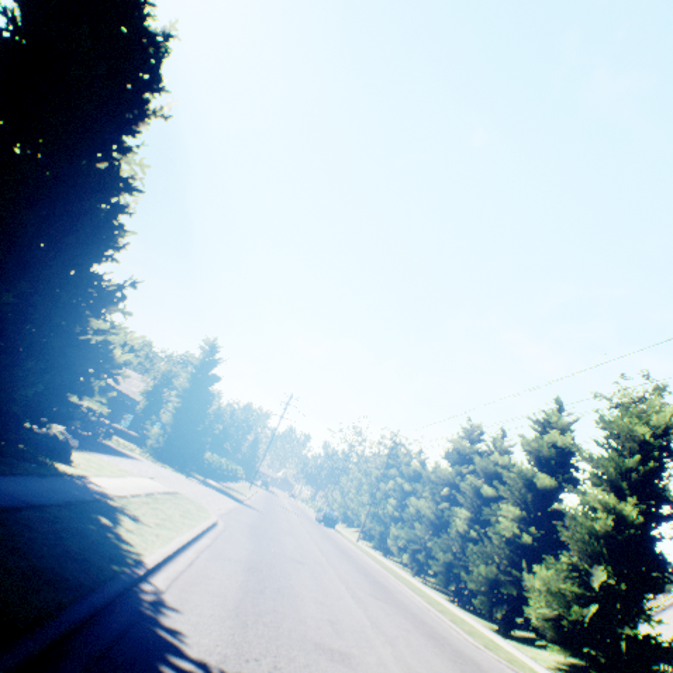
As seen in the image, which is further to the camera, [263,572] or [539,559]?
[539,559]

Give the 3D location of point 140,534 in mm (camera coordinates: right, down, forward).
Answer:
(-3592, 3621, 7772)

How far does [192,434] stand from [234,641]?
2889 cm

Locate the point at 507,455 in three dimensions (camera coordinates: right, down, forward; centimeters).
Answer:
(1060, 760, 2890)

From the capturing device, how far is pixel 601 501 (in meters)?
17.7

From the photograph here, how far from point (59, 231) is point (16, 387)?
466 centimetres

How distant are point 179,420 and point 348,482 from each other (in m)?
43.6

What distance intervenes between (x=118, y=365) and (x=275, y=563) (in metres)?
6.65

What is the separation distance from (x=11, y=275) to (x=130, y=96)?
5.96m

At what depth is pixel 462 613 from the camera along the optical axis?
20977mm

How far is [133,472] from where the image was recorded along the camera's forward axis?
1718cm

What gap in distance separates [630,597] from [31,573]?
18.5 metres

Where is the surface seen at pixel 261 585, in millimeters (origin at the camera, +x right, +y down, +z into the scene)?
(-1542, 5027, 8738)

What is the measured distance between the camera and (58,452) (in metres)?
12.4

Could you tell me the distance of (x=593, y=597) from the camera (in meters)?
15.9

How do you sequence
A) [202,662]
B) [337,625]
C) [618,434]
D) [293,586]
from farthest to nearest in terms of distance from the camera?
[618,434]
[293,586]
[337,625]
[202,662]

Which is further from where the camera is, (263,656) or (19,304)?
(19,304)

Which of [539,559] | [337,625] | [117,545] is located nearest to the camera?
[117,545]

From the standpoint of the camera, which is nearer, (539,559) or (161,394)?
(539,559)

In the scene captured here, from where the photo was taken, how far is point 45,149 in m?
9.43

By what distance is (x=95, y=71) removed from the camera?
481 inches

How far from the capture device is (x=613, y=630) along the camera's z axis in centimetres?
1523

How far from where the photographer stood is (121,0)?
38.2ft
